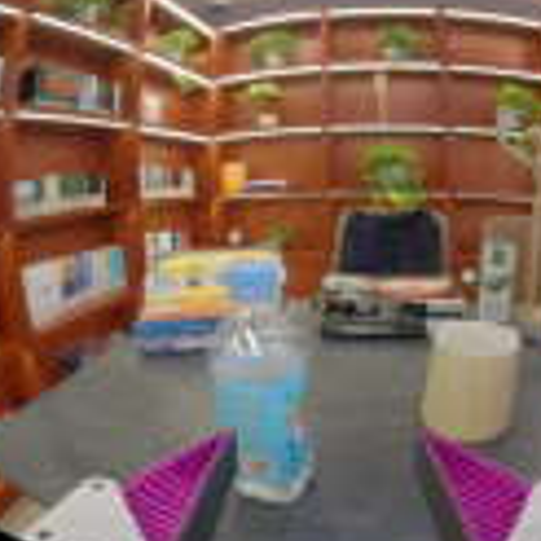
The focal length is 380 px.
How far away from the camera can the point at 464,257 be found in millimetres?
2299

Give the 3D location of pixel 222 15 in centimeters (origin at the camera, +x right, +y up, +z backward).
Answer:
(-43.9, 194.3, -244.7)

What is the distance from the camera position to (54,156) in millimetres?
1611

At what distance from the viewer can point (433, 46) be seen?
2.130 meters

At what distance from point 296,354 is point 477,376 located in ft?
0.506

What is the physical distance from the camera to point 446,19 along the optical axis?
2.009 metres

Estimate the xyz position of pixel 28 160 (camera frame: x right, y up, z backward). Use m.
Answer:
(-1.135, 0.506, -1.450)

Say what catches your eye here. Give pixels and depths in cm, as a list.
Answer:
- grey tabletop [358, 521]: 21.0 cm
- blue label [261, 402]: 21.3 cm

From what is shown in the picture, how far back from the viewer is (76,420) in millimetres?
343

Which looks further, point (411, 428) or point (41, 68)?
point (41, 68)

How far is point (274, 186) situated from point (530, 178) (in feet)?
5.861

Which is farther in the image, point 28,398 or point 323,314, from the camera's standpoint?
point 28,398

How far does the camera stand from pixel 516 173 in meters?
2.136

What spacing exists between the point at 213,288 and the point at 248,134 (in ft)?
7.323

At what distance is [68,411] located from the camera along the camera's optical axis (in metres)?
0.359

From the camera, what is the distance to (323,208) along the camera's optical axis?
8.636 ft

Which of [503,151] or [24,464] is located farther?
[503,151]

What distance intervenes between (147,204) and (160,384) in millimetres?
1901
